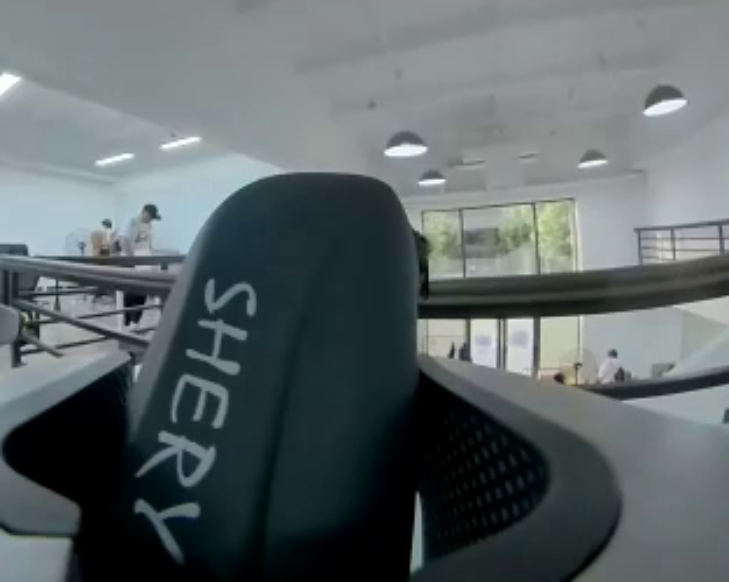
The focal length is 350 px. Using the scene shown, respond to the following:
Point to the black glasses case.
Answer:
[271, 396]

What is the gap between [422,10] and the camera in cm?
299.6

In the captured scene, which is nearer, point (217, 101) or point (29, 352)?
point (29, 352)

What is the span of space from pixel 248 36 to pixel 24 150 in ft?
15.210

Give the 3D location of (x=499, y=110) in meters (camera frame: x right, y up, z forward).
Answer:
(2.340, 2.769, 5.232)

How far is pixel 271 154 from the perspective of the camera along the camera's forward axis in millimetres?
3937

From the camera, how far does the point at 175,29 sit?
208.4cm

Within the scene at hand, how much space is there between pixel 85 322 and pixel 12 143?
590.7 centimetres

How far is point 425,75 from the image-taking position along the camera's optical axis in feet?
13.873

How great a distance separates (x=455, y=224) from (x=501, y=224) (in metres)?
0.813

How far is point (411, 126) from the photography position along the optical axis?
225.50 inches

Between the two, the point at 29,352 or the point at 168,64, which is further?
the point at 168,64

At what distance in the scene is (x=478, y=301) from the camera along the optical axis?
2.271ft

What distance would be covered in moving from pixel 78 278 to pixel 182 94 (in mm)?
2172

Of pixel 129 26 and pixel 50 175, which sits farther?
pixel 50 175

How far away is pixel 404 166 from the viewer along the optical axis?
20.759 feet

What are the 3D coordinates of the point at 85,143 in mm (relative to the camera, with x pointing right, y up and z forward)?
(-4767, 2327, 4366)

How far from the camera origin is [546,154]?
18.064ft
